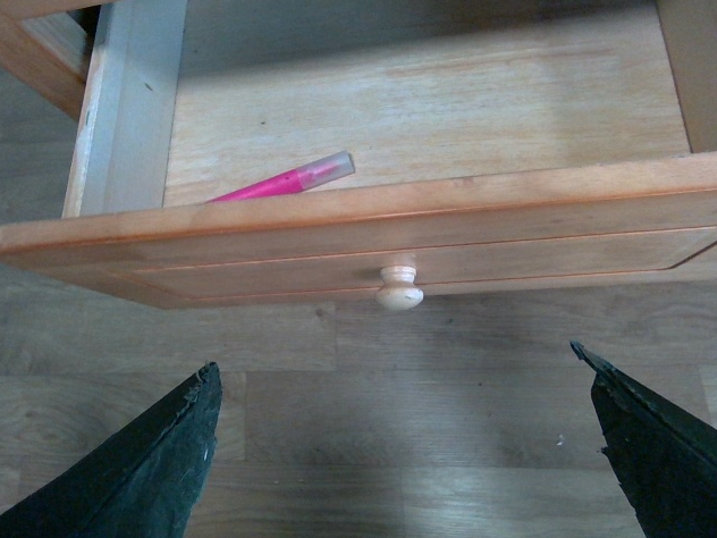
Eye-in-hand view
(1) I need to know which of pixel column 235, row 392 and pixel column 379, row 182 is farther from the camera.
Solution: pixel column 235, row 392
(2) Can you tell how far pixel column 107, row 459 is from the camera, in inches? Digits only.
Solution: 2.7
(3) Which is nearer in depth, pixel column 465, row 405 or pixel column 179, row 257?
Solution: pixel column 179, row 257
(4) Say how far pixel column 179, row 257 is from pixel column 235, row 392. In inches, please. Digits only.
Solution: 16.1
